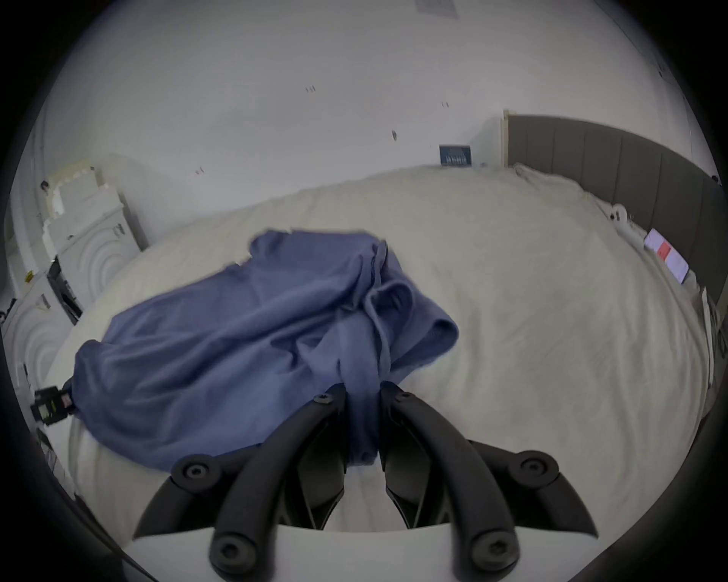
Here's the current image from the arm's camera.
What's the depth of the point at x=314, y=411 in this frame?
Roughly 7.6cm
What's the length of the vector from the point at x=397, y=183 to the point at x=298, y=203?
Roughly 31.2cm
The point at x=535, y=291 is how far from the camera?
Roughly 19.4cm
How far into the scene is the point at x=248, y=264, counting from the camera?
Roughly 28.0cm
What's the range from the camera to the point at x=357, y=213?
Roughly 43.2cm
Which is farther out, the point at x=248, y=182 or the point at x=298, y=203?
The point at x=248, y=182
